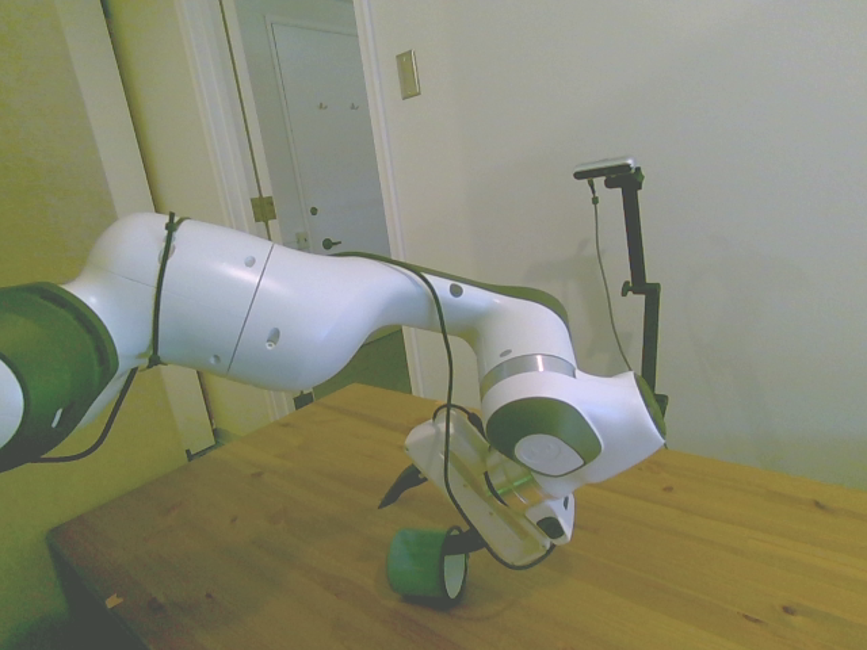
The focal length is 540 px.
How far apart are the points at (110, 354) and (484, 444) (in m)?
0.375
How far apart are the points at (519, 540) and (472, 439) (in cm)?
13.5
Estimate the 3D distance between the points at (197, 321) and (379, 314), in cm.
14.5
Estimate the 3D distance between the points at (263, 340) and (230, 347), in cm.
2.1
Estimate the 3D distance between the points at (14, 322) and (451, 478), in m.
0.429
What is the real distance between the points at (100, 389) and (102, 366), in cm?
1.4
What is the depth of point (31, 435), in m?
0.292
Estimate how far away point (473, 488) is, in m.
0.593
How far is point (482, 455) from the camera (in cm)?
57.4
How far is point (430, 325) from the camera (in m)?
0.525
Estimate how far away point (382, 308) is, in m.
0.447
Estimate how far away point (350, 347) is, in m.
0.405
